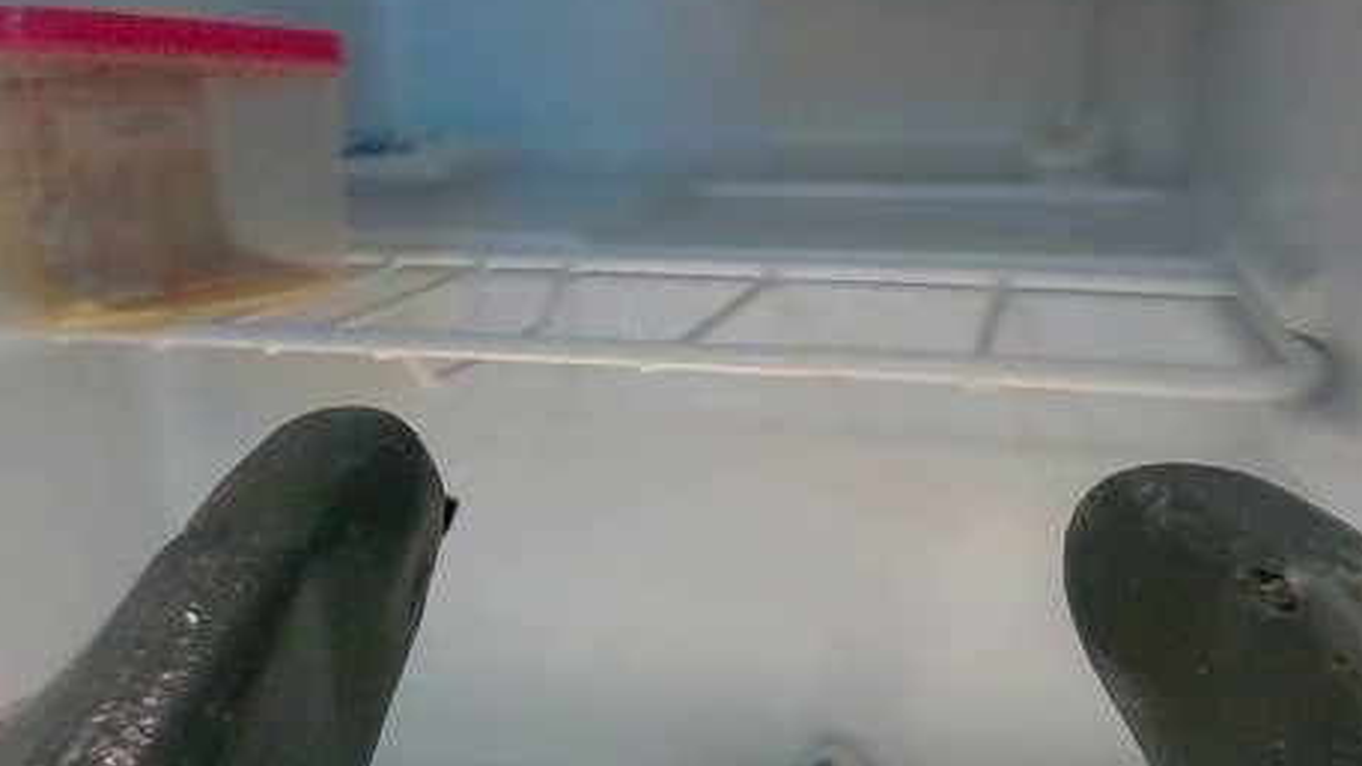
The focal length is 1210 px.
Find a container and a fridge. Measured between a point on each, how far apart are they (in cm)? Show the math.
Container: at (138, 165), depth ~ 26.8 cm
Fridge: at (952, 111), depth ~ 42.6 cm
Difference in the image plane ~ 22.5 cm
Depth difference = 42.6 - 26.8 = 15.8 cm
Distance = sqrt(difference in the image plane**2 + depth difference**2) = sqrt(22.5**2 + 15.8**2) = 27.5 cm
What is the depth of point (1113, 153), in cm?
40.6
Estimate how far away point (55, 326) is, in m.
0.279
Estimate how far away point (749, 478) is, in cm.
33.7
